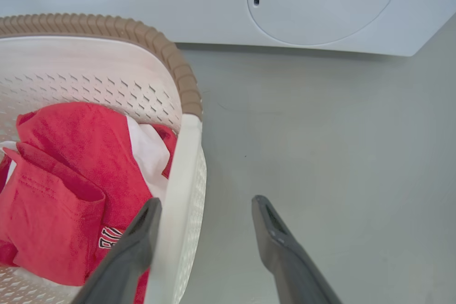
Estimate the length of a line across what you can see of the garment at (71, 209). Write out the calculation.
Physical span ≈ 16.0 cm
Endpoints: (52, 280), (101, 106)
Apparent span = √((101 − 52)² + (280 − 106)²) = 181 px
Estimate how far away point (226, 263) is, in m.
0.238
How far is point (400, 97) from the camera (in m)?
0.234
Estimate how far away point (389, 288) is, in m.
0.207
